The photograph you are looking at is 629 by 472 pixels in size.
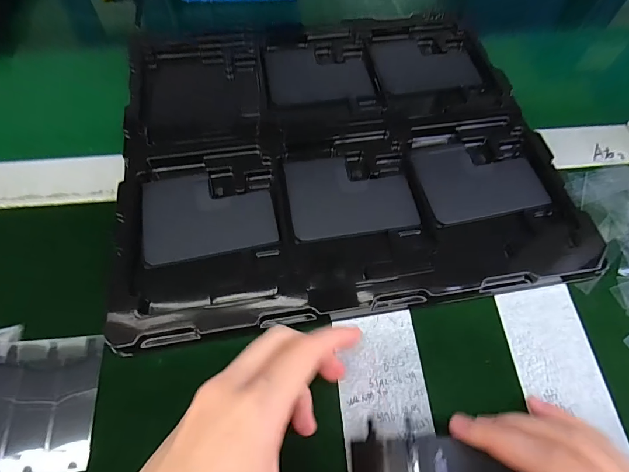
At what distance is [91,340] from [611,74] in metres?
0.69

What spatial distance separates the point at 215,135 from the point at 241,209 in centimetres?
9.3

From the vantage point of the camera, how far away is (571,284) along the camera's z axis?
0.25 meters

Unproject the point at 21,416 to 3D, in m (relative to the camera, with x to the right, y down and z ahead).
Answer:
(-0.165, 0.101, 0.209)

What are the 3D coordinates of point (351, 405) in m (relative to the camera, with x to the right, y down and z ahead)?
(0.022, 0.099, 0.217)

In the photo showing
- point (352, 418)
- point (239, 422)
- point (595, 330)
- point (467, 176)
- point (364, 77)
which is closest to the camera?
point (239, 422)

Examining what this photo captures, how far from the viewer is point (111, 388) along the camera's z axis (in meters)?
0.22

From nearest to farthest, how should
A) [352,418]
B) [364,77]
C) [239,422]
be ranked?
1. [239,422]
2. [352,418]
3. [364,77]

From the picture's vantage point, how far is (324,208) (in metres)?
0.27

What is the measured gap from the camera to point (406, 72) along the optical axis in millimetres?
348

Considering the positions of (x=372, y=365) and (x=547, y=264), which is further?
(x=547, y=264)

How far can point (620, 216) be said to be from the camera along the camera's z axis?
10.94 inches

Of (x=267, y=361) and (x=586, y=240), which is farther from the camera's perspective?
(x=586, y=240)

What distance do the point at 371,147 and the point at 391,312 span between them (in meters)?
0.13

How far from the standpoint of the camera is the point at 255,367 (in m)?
0.17

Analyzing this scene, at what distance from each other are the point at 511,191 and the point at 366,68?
17.2 centimetres

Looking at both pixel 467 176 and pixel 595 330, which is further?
pixel 467 176

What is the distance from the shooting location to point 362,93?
1.066 ft

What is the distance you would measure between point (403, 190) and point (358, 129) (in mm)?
66

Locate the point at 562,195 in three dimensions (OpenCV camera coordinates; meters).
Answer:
(0.179, -0.029, 0.268)

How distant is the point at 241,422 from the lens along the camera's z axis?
5.85 inches

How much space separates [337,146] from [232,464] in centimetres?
22.4

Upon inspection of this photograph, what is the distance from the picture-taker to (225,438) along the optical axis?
147mm
